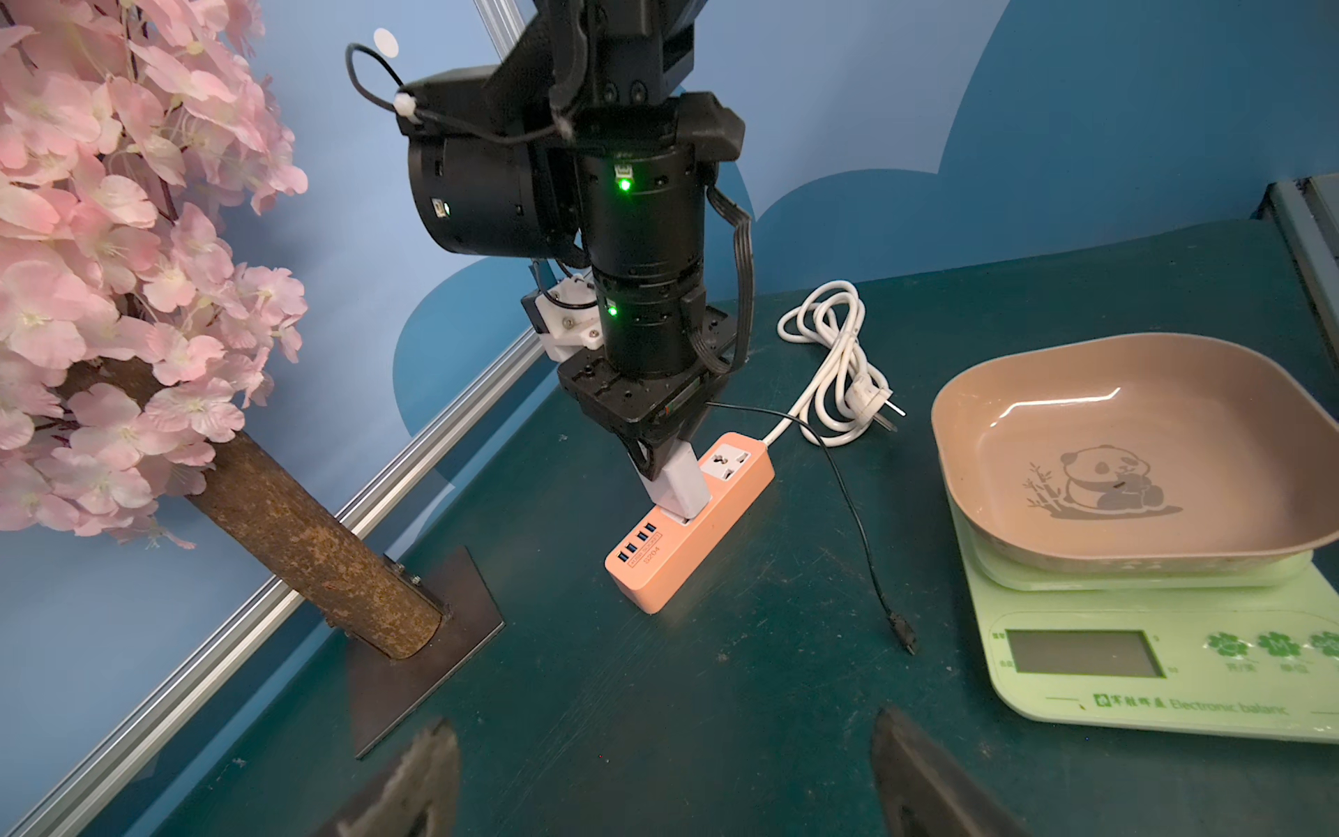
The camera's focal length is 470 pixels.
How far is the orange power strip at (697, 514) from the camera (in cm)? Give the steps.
True span ≈ 15.3 cm
Edge pixels: (623, 592), (765, 445)
Span in the image = √((765 − 623)² + (592 − 445)²) = 204 px
Depth = focal length × true span ÷ span in the image = 470 × 15.3 ÷ 204 = 35.2 cm
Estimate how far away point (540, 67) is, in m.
0.162
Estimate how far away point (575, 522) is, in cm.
44.4
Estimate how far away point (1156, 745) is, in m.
0.200
